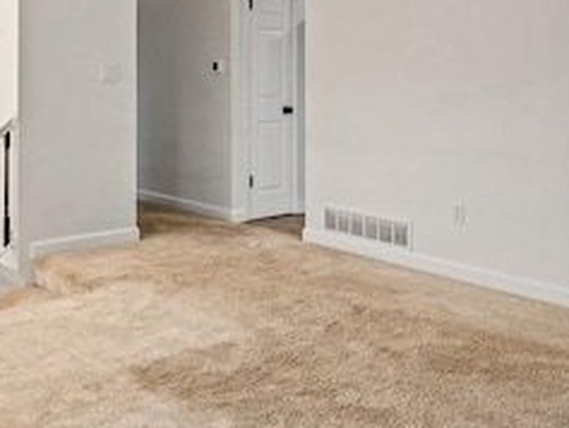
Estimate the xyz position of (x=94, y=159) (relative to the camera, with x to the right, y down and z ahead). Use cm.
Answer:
(-130, -39, 521)

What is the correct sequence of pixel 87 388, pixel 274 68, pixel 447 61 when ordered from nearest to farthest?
1. pixel 87 388
2. pixel 447 61
3. pixel 274 68

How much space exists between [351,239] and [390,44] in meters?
1.38

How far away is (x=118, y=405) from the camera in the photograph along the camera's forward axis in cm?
299

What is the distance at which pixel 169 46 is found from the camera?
6.81m

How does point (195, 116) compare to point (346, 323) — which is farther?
point (195, 116)

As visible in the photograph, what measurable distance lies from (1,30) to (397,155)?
9.09ft

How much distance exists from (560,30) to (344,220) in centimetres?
205

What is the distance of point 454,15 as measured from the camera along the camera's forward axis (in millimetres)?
4424

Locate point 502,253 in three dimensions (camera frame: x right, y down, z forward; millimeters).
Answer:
(1262, 211, 4400)

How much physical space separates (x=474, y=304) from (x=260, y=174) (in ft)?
9.11

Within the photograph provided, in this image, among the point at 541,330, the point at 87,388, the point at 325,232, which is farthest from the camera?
the point at 325,232

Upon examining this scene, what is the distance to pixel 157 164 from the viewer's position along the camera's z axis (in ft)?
23.6

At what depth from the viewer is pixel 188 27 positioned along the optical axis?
655cm

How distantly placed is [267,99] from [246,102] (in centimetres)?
27

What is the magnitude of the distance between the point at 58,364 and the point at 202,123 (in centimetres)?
348

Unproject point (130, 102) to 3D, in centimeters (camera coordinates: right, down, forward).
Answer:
(-109, -81, 531)

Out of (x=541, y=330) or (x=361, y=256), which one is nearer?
(x=541, y=330)

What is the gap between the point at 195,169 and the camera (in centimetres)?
673

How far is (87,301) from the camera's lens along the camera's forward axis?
4.21 metres

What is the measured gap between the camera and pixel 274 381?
10.5ft

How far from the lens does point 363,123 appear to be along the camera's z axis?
201 inches

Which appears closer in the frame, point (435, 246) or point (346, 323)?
point (346, 323)
